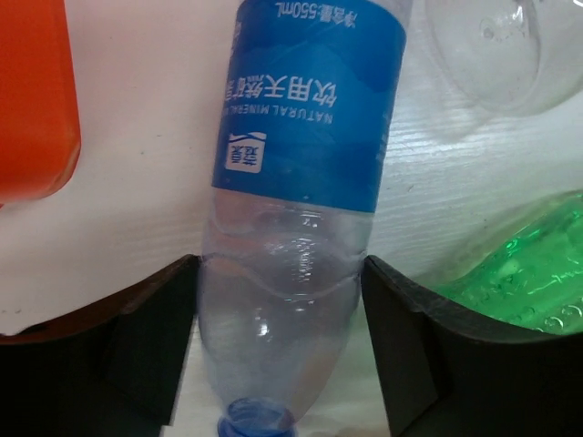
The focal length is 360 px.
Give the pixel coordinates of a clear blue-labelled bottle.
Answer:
(305, 137)

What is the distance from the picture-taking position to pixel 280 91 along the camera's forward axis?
112 mm

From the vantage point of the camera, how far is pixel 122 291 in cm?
10.5

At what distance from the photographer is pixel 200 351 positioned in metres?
0.180

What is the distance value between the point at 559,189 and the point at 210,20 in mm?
188

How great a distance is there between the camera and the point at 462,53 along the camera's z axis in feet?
0.553

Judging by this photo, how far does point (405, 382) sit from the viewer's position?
0.325ft

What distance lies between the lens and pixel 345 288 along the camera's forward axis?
0.130m

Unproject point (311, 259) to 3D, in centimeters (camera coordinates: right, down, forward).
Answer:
(0.6, 1.2, 12.0)

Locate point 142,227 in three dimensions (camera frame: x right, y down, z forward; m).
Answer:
(-0.075, 0.002, 0.175)

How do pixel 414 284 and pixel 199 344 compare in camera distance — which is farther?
pixel 199 344

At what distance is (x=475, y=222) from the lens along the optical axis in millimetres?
174

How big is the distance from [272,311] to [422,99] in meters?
0.123

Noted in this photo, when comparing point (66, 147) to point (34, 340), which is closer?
point (34, 340)

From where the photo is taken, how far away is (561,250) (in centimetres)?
13.2

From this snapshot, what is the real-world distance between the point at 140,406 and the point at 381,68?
0.417ft

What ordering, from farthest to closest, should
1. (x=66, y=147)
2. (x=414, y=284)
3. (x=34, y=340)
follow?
(x=66, y=147)
(x=414, y=284)
(x=34, y=340)
